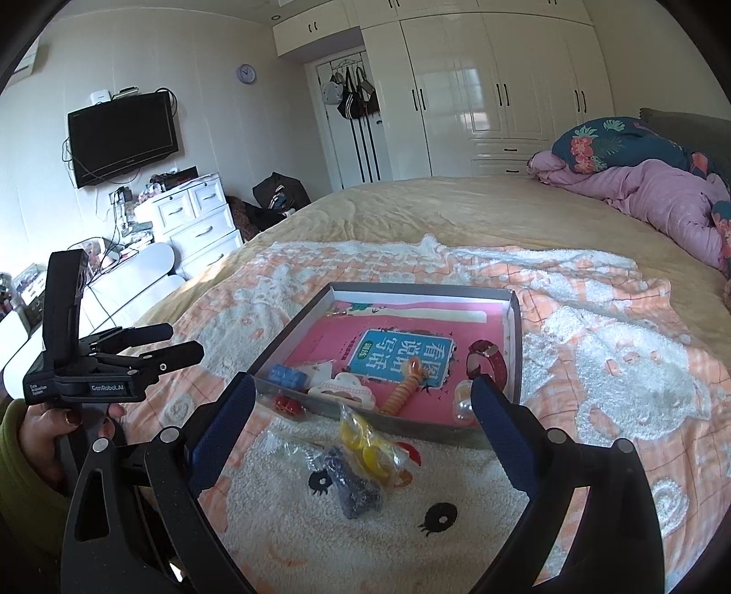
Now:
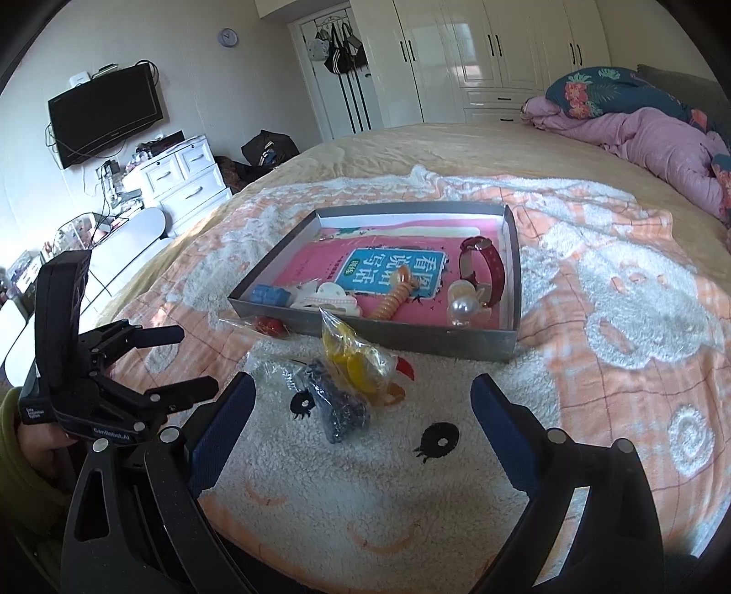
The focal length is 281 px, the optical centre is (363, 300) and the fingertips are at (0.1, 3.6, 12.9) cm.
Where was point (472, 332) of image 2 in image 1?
[475, 430]
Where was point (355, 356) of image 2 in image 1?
[370, 447]
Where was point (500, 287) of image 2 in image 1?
[502, 385]
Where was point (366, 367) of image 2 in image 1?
[380, 458]
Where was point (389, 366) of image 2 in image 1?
[401, 460]
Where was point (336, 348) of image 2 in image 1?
[353, 438]
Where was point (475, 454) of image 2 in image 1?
[470, 530]
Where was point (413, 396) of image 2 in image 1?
[419, 480]
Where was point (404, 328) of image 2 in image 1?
[414, 424]
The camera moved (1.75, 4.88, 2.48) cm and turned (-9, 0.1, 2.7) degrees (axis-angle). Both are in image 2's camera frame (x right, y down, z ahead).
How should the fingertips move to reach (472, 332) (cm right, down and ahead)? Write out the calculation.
Same point in image 1: (475, 430)
Lens distortion: too large to triangulate
Depth ≈ 19.7 cm
Right of the camera ≈ 8.1 cm
Down from the camera ≈ 2.4 cm
Offset = (right, down, depth) - fingertips = (8.1, 2.4, 19.7) - (0.1, 3.6, 12.9) = (8.0, -1.2, 6.8) cm
Between the fingers? no
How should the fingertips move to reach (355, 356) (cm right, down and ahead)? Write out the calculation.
Same point in image 1: (370, 447)
Lens distortion: too large to triangulate
Depth ≈ 21.3 cm
Right of the camera = (x - centre x) * depth / focal length = (355 - 363) * 21.3 / 281 = -0.6 cm
Down from the camera = (y - centre y) * depth / focal length = (356 - 300) * 21.3 / 281 = 4.2 cm
Offset = (right, down, depth) - fingertips = (-0.6, 4.2, 21.3) - (0.1, 3.6, 12.9) = (-0.7, 0.6, 8.4) cm
Between the fingers? no
